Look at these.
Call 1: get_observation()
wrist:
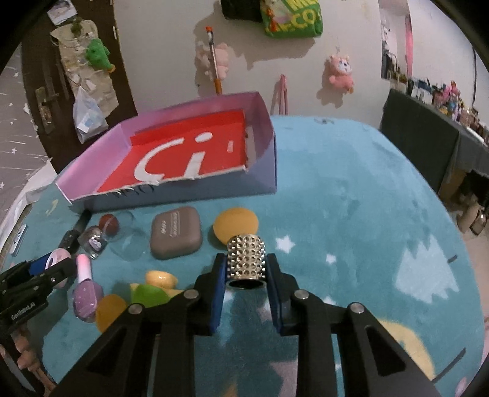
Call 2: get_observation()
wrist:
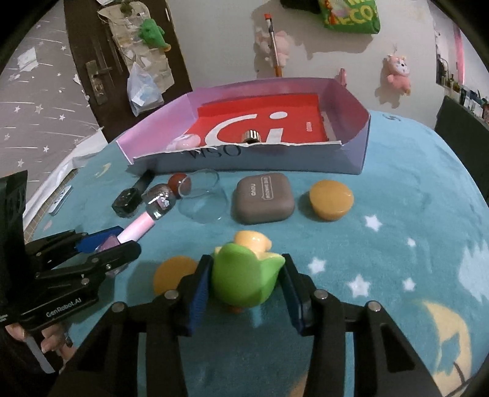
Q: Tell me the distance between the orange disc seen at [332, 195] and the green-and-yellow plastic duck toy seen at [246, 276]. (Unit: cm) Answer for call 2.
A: Taking depth into account, the orange disc seen at [332, 195] and the green-and-yellow plastic duck toy seen at [246, 276] are 9.4 cm apart.
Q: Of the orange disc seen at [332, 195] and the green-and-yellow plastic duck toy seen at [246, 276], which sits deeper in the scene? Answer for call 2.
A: Between the green-and-yellow plastic duck toy seen at [246, 276] and the orange disc seen at [332, 195], the one that lies farther from the camera is the orange disc.
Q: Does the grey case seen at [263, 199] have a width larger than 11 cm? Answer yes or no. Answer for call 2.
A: No
